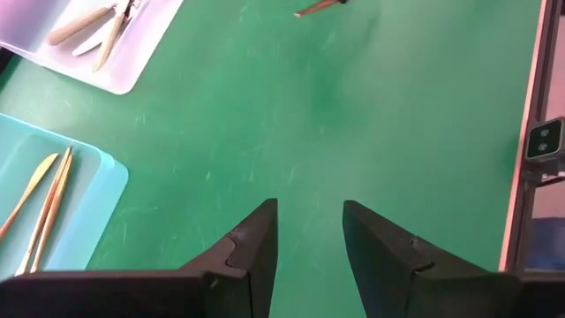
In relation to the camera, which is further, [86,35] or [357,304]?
[86,35]

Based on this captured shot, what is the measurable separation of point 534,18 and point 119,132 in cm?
59.0

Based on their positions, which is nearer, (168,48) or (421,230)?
(421,230)

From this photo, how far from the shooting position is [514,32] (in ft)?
1.27

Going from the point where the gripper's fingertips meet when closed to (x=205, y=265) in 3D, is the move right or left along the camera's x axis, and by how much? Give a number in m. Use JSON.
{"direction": "left", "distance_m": 0.027}

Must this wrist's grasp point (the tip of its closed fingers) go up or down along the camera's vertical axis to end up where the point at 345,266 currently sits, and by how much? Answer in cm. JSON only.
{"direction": "down", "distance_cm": 10.2}

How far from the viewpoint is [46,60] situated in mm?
400

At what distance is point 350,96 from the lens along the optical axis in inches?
14.92

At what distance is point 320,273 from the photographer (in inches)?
13.02

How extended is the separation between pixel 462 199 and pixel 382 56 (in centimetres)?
21.1

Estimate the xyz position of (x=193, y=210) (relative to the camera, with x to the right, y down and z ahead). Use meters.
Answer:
(-0.113, 0.061, 0.355)

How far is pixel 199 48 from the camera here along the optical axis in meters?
0.41

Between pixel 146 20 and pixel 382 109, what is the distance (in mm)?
368

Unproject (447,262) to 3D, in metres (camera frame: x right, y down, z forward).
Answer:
(0.035, 0.022, 0.061)

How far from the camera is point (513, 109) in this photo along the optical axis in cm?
36.4

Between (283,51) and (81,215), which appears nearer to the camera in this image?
(81,215)

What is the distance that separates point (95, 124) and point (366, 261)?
42.6 cm

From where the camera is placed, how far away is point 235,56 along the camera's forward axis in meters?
0.40

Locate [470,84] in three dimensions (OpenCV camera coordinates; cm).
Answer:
(24.6, -10.2, 37.4)

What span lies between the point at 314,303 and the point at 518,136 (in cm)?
32.5

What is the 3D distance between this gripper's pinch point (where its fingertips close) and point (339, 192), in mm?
248

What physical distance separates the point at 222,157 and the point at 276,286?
0.17 meters

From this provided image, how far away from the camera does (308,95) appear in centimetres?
38.3

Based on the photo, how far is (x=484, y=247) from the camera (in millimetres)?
329

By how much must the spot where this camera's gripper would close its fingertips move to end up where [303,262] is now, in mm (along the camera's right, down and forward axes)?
(11, 99, 225)
